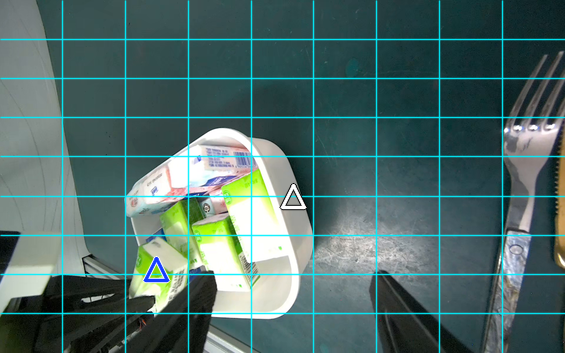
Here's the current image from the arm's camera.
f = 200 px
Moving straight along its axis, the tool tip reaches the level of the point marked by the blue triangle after 8 centimeters.
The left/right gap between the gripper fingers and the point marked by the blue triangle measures 14 centimeters left.
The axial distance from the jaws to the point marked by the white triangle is 10 centimeters.
